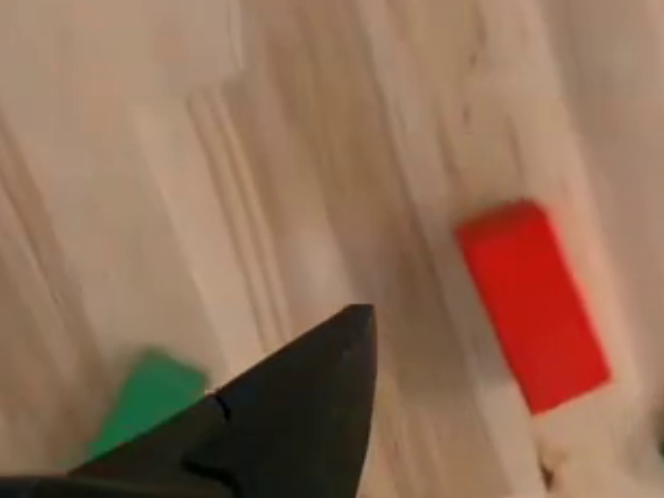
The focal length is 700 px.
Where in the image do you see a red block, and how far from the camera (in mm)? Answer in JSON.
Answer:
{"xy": [533, 305], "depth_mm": 213}

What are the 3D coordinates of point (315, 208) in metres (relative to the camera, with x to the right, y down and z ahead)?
(-0.004, -0.014, 0.239)

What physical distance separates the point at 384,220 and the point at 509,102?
58mm

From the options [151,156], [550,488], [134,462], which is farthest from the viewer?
[550,488]

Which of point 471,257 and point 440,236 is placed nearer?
point 471,257

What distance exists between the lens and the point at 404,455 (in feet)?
0.847

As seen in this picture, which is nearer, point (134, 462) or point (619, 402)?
point (134, 462)

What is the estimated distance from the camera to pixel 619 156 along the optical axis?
0.229 m

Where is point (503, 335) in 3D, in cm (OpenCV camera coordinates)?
(5.4, 2.7, 21.6)

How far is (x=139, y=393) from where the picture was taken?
0.246 metres

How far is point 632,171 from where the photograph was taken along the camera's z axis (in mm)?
230

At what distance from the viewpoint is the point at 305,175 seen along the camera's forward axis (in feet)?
0.776

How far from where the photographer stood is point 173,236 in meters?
0.244

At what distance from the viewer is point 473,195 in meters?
0.235

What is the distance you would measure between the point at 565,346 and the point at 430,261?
0.055 m

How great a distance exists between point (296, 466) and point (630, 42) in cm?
20.1

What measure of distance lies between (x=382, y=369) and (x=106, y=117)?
12.2 cm

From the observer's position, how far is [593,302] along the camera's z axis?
0.242 meters
